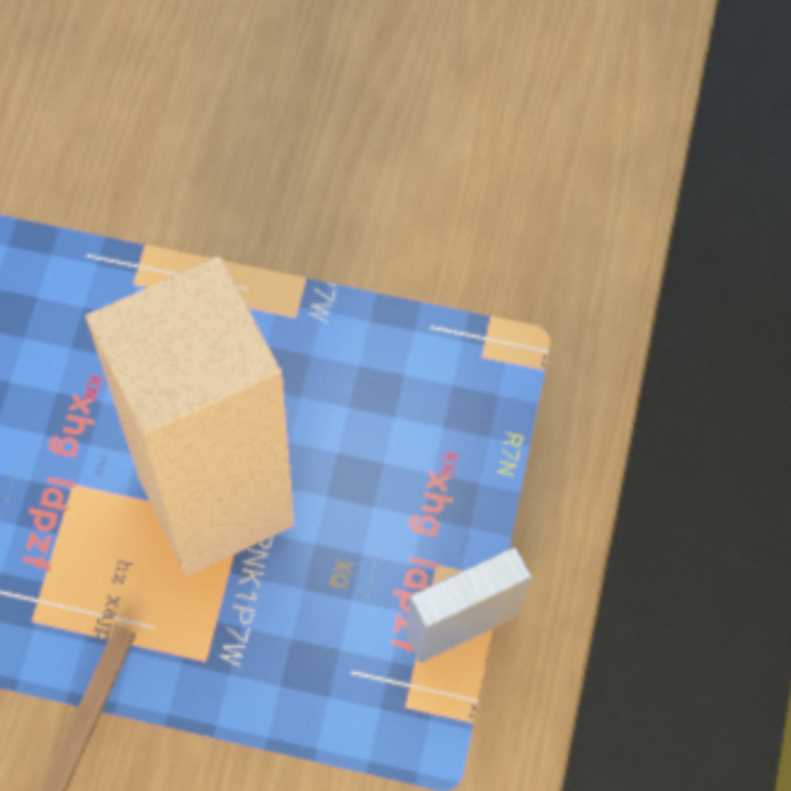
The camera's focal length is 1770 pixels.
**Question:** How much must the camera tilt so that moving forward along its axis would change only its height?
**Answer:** 22°

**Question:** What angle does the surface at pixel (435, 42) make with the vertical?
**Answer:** 90°

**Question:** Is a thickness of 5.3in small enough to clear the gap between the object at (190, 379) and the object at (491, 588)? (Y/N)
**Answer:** N

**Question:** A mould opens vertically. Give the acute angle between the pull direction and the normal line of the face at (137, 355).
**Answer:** 0°

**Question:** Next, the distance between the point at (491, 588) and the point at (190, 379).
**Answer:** 8.9in

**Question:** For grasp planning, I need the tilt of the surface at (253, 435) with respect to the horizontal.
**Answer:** 90°

